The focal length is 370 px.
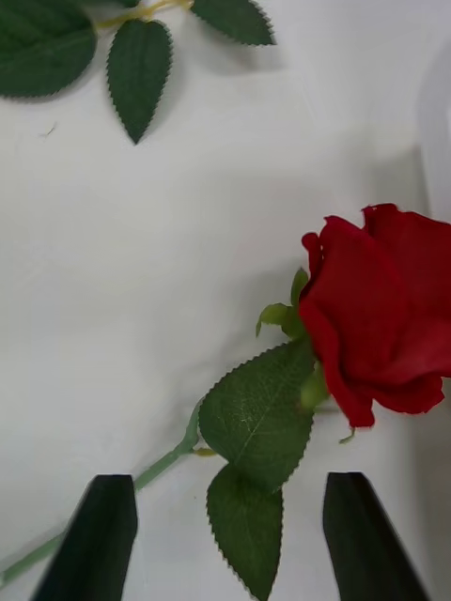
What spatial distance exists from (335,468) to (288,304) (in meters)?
0.091

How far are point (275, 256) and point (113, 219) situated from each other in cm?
8.5

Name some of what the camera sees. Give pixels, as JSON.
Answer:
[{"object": "red rose", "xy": [381, 310]}]

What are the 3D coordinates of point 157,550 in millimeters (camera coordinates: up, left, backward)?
(-130, 33, -190)

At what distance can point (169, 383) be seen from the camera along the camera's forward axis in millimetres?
190

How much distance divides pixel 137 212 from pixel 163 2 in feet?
0.342

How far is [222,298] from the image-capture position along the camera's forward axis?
191mm

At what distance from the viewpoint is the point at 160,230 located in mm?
188

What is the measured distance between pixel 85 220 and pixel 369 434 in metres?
0.185

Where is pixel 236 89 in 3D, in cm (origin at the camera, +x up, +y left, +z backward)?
(11.0, -0.8, -18.9)

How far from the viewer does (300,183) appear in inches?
7.55

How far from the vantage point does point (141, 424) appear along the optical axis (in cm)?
18.9

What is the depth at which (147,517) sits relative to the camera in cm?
19.0

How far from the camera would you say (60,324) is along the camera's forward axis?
18.6 centimetres

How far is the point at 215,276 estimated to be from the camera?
0.624 feet
